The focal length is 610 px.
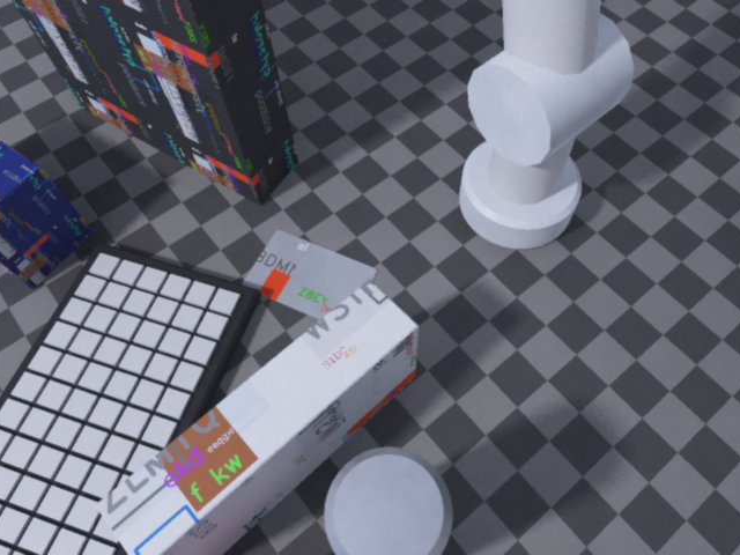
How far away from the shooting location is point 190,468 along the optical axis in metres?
0.30

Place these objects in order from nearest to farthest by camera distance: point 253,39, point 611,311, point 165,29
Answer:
point 165,29, point 253,39, point 611,311

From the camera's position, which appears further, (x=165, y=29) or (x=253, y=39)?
(x=253, y=39)

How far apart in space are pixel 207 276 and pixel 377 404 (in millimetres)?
155

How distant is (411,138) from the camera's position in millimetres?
512

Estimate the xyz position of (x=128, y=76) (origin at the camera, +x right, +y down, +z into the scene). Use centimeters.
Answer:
(-17.0, -14.1, 43.5)

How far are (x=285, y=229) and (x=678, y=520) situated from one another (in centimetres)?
33.2

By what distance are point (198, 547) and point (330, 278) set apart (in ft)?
0.66

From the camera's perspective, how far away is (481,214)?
0.44 m

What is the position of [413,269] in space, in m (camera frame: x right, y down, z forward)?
(0.032, -0.006, 0.452)

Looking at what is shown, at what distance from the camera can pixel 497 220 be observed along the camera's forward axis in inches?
16.98

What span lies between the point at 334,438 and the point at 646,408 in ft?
0.68

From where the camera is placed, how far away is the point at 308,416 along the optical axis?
31.4 cm

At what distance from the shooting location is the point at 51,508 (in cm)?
36.7

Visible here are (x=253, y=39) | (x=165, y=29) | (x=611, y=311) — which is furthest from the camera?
(x=611, y=311)

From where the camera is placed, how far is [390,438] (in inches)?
15.51

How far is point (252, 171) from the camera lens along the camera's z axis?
0.45 metres

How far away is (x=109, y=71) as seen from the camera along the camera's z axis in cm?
44.7

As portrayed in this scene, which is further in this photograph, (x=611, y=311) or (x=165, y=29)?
(x=611, y=311)

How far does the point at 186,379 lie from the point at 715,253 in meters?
0.39

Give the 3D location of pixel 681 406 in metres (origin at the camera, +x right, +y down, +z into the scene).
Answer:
(0.206, 0.085, 0.395)

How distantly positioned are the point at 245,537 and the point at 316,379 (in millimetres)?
122
